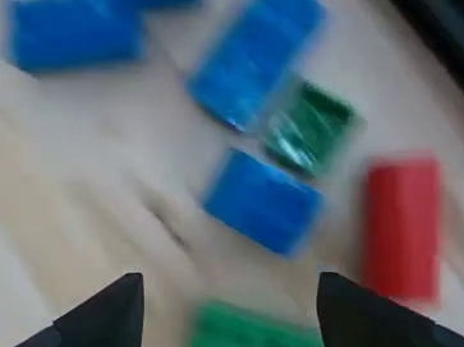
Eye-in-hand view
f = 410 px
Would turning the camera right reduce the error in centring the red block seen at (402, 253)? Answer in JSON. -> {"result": "yes"}
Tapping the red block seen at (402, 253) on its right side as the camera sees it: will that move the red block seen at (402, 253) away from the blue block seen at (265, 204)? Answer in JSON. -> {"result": "no"}
